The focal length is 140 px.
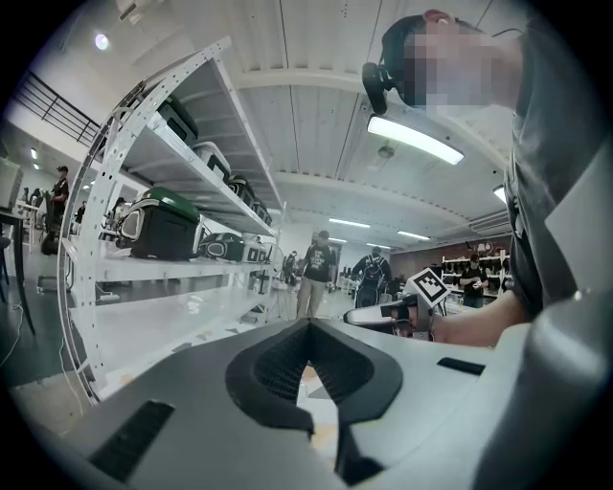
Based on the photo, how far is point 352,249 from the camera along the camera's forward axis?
16.357 ft

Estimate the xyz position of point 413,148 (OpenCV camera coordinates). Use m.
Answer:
(1.516, -1.393, 1.580)

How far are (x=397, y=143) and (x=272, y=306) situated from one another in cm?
357.2

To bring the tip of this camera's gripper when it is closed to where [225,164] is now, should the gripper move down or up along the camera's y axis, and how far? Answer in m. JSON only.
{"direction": "up", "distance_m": 0.576}

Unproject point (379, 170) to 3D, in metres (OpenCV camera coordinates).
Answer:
(1.291, -1.341, 2.279)

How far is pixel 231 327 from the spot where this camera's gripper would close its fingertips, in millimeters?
705

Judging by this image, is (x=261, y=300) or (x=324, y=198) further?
(x=324, y=198)

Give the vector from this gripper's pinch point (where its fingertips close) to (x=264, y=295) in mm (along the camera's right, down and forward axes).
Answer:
(-614, 653, 1826)

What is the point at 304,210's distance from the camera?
15.450 feet

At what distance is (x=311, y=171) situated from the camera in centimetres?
273.9

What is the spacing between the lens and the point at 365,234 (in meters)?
4.870

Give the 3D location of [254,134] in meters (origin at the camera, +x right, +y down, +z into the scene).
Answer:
(-0.751, -1.560, 1.673)

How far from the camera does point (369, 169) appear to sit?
2.333m

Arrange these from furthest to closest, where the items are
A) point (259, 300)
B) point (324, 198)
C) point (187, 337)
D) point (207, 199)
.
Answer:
point (324, 198) → point (259, 300) → point (207, 199) → point (187, 337)

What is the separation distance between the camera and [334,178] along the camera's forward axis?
9.289ft

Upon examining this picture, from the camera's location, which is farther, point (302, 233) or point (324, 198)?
point (302, 233)

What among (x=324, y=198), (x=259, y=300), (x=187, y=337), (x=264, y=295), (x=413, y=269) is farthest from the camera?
(x=413, y=269)

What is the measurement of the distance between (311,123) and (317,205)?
259.7 cm

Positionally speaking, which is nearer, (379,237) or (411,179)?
(411,179)

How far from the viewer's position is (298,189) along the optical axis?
344.8 cm

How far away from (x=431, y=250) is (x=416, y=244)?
2.198 feet

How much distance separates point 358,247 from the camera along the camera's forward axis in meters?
4.987

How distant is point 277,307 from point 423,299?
3062 millimetres

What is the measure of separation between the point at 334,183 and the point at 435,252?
4905 millimetres

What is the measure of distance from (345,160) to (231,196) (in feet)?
7.158

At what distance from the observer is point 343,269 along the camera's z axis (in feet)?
16.223

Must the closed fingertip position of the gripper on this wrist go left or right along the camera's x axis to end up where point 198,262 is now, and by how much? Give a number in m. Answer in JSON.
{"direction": "left", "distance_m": 0.584}
